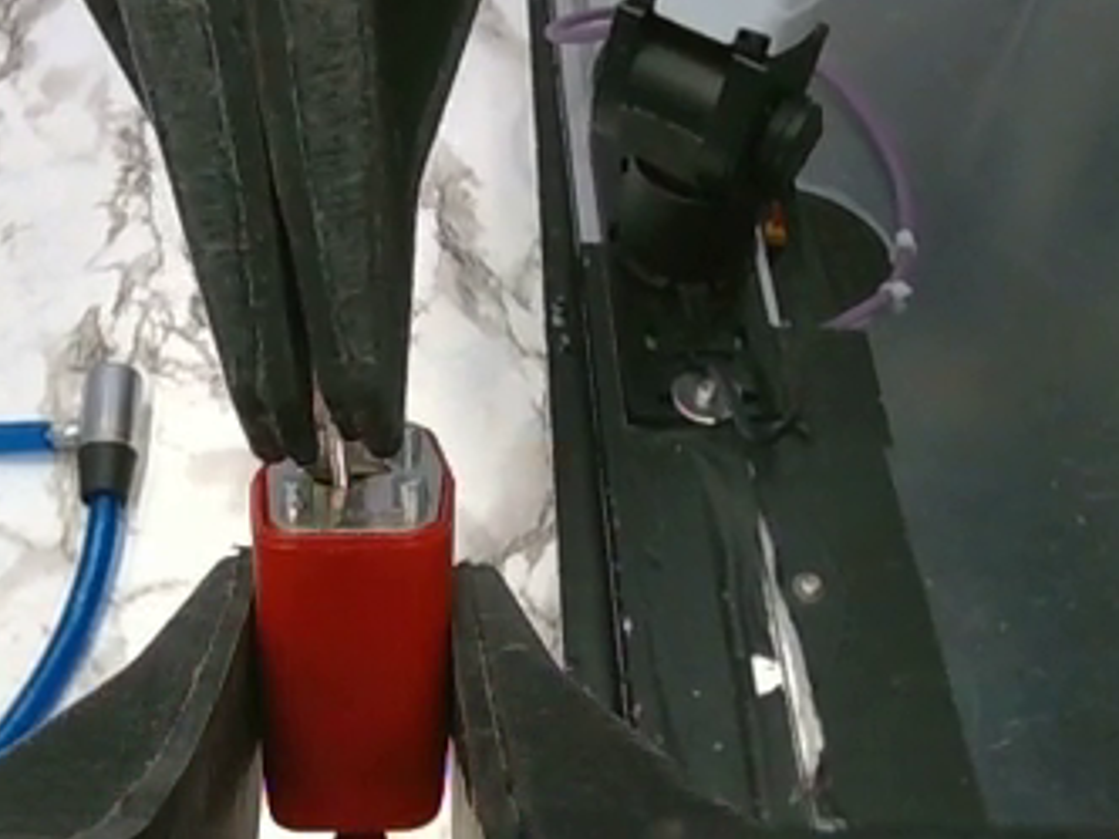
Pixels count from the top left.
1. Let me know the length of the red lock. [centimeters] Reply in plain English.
In the real world, the longest dimension of the red lock is about 3.5 centimetres.
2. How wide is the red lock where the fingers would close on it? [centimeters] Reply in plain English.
To fit around the red lock, the fingers should spread 1.7 centimetres.
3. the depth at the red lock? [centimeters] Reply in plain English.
The depth at the red lock is 11.7 centimetres.
